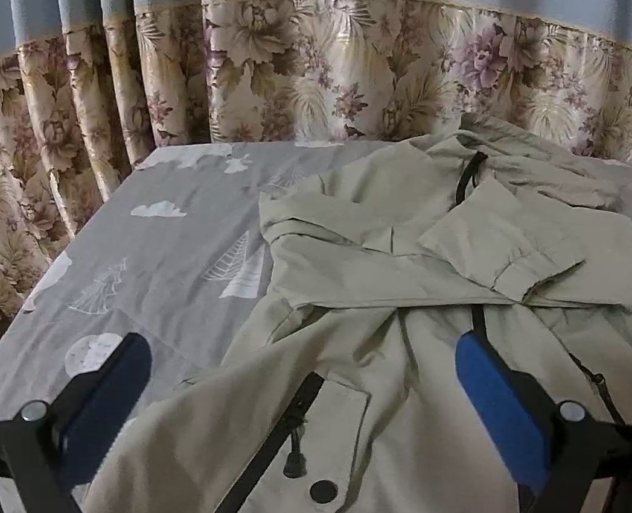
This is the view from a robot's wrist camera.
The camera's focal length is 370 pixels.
How far from the camera would you say the point at (262,188) is (inches)? Return JSON.
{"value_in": 18.8}

How far does the camera sit from the point at (189,28) (inches)? Return JSON.
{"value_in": 21.9}

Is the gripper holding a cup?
No, there is no cup between its jaws.

How far off is the point at (468,151) from whoever took this picture (inches)? Return JSON.
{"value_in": 15.7}

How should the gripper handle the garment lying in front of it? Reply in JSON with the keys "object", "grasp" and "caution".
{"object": "beige jacket", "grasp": "pinch a fold of the fabric gently and lift slowly", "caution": "avoid snagging the zips or pulling on the zip tab"}

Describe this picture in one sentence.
A beige jacket with dark zips lies with its sleeves folded across it on a grey patterned sheet, in front of floral curtains, with a gripper's two blue-padded jaws in the foreground.

Tell me the depth offset from the beige jacket at (392,358) to the point at (224,135). Answer in inches. Return JSON.
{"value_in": 14.7}

